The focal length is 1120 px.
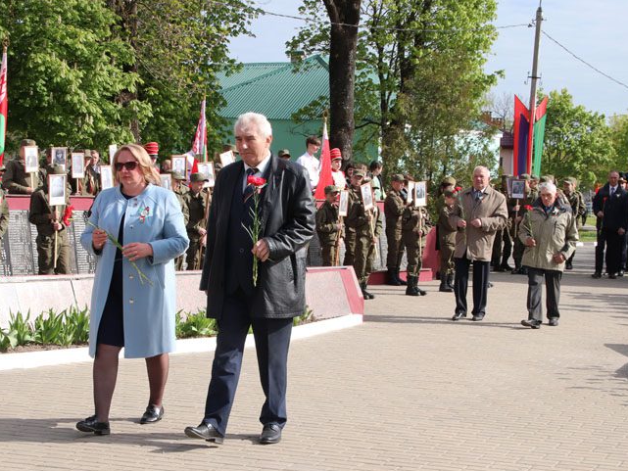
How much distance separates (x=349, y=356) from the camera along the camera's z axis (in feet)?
36.7

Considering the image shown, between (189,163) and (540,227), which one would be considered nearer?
(540,227)

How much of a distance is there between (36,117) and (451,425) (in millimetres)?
24540

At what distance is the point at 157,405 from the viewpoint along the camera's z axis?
7570mm

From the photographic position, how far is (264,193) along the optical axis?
22.8 ft

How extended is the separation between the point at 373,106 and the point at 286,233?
37.7 meters

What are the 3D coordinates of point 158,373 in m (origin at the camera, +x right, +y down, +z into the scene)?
(-1.03, 0.91, 7.41)

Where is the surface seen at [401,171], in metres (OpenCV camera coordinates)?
(2.06, -1.51, 26.47)

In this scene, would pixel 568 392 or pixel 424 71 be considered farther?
pixel 424 71

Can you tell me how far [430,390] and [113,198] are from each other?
3.47 meters

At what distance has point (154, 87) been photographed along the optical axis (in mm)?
34957

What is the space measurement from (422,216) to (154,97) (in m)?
18.4

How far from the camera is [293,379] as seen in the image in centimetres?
967

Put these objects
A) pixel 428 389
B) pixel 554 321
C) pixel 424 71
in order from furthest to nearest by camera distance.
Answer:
pixel 424 71 → pixel 554 321 → pixel 428 389

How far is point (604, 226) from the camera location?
23.0 m

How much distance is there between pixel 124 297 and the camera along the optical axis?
280 inches

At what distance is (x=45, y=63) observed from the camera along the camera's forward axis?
29.1 m

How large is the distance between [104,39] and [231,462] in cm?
2680

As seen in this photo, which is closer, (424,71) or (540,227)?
(540,227)

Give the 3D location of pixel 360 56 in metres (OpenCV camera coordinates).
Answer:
(1.76, -6.86, 42.81)

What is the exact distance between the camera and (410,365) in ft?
35.4

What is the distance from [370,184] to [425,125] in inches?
344

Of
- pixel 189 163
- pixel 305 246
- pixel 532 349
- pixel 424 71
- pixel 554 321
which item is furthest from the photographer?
pixel 424 71
